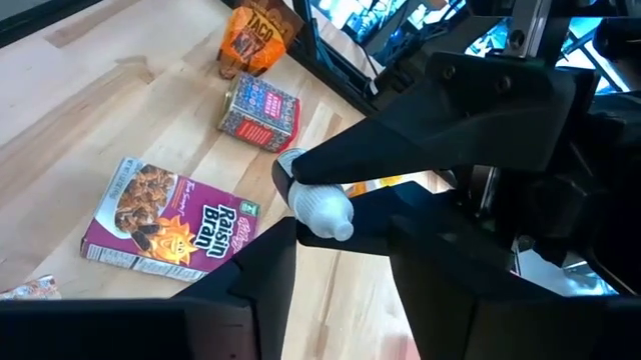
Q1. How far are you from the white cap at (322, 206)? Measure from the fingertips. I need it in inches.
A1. 0.7

